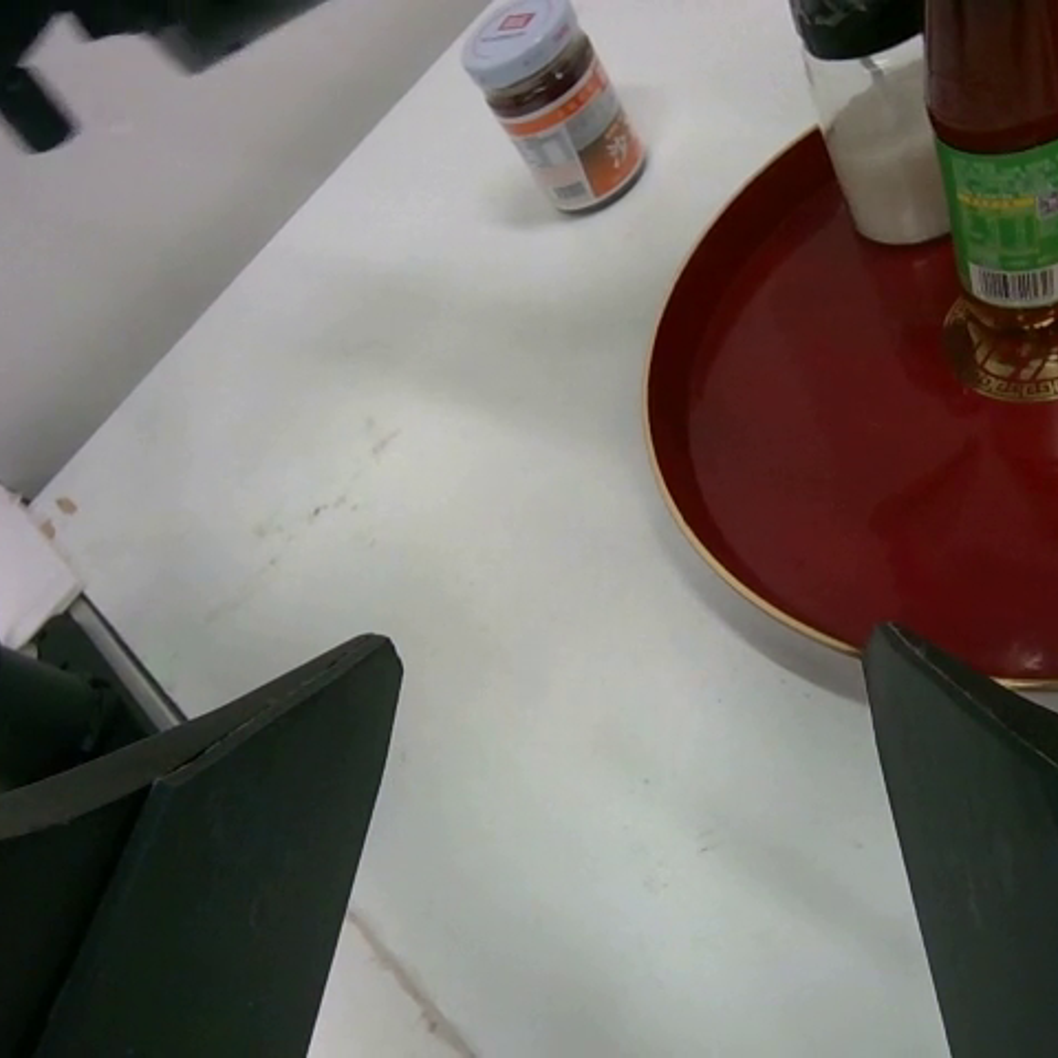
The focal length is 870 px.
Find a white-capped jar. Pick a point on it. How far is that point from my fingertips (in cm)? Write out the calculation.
Where the fingertips would meet: at (629, 649), depth ≈ 14.9 cm
White-capped jar: at (530, 56), depth ≈ 41.2 cm
Ahead = object depth - fingertip depth = 41.2 - 14.9 = 26.3 cm
Right of the fingertips ≈ -5.6 cm
Down from the fingertips ≈ -24.9 cm
Straight-line distance = √(ahead² + right² + down²) = √(26.3² + (-5.6)² + (-24.9)²) = 36.6 cm
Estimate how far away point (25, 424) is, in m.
0.636
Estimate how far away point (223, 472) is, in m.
0.511
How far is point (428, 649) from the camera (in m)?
0.369
